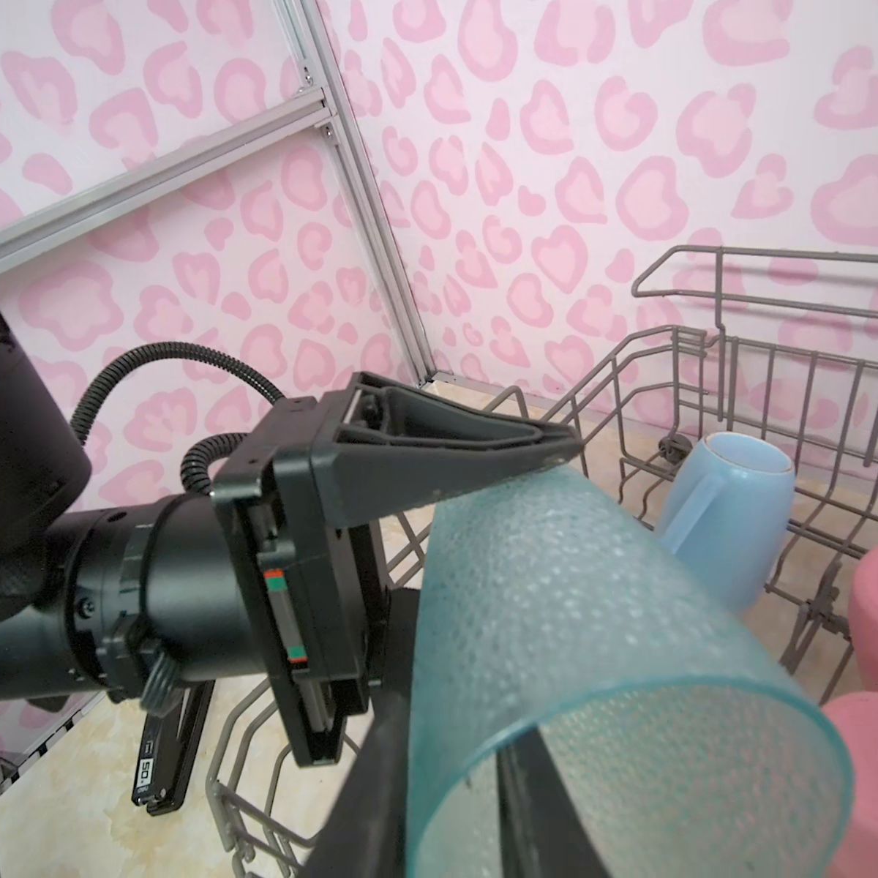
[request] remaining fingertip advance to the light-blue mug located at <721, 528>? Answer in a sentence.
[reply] The fingertips would come level with the light-blue mug located at <721, 528> after a forward move of 0.206 meters.
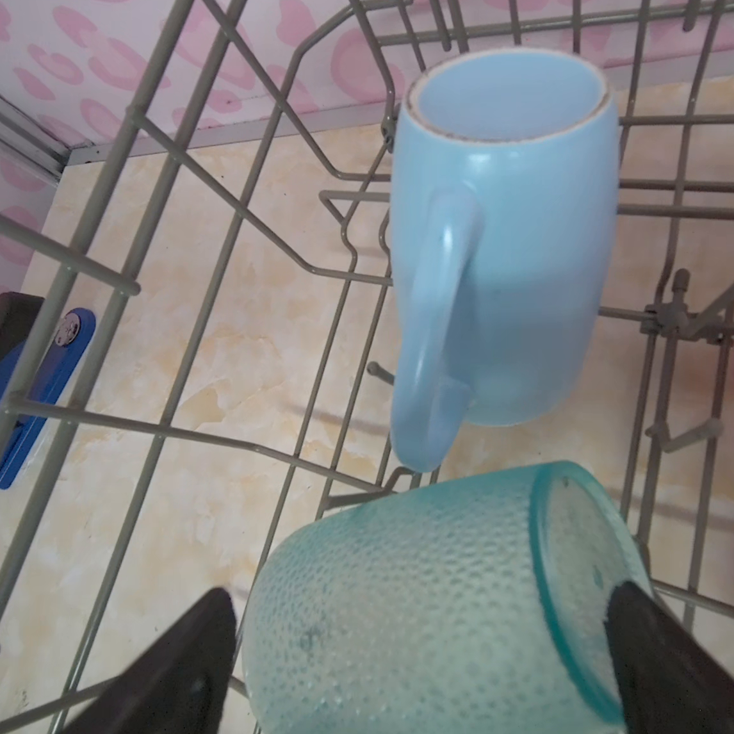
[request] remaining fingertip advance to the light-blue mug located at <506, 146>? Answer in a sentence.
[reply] The fingertips would come level with the light-blue mug located at <506, 146> after a forward move of 0.055 meters.
